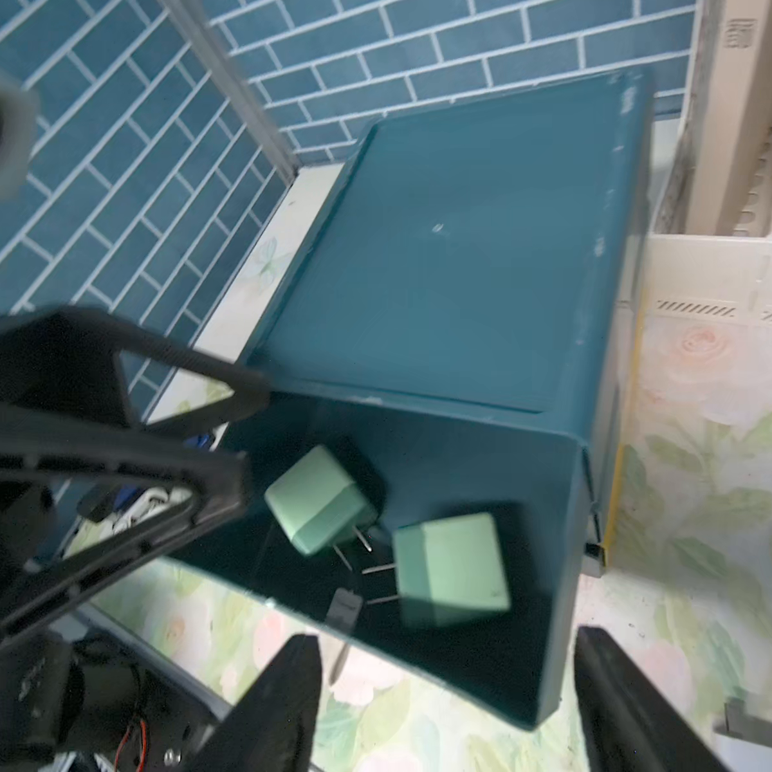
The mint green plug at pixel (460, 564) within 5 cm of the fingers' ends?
no
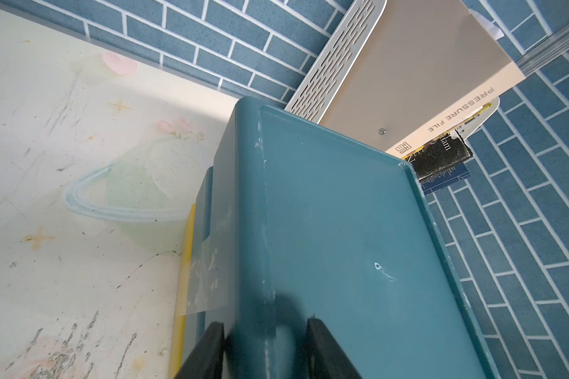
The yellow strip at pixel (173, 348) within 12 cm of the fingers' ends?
no
